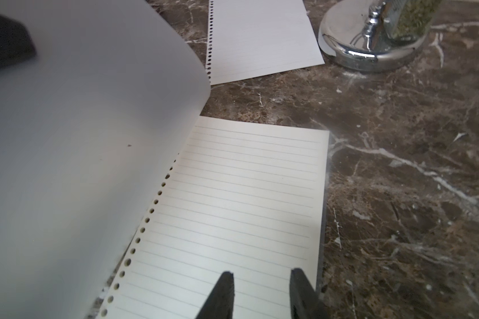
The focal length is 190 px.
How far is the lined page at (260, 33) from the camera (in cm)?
31.7
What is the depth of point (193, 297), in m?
0.165
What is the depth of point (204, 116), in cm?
25.5
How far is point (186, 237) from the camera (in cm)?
18.8
